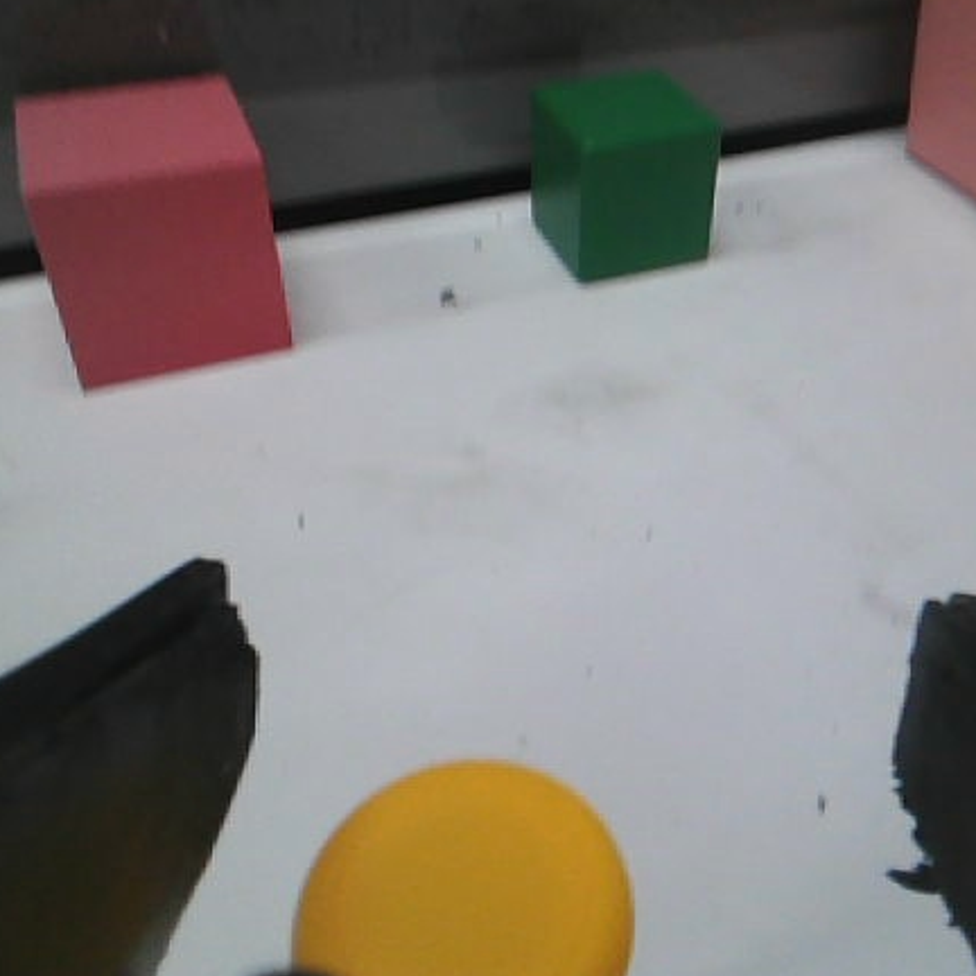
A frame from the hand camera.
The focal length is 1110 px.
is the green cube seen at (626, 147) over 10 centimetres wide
no
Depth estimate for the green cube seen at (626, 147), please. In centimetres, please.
35.2 centimetres
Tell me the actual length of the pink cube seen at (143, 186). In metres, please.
0.087 metres
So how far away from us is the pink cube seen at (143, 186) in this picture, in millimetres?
295 millimetres
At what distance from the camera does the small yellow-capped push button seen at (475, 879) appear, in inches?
5.0 inches
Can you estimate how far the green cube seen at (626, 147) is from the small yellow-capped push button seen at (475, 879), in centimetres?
26.3 centimetres
